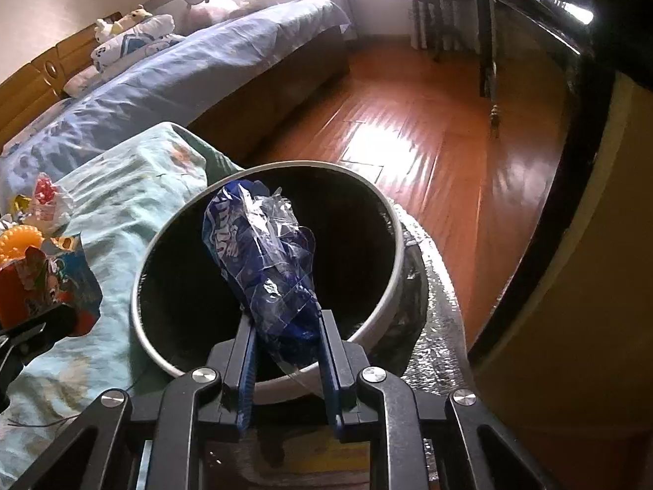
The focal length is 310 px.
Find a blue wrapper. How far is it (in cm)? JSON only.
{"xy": [252, 232], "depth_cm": 13.2}
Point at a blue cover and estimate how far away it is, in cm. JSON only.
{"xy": [174, 85], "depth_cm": 75.6}
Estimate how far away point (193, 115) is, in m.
0.839
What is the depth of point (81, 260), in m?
0.145
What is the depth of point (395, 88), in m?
1.374
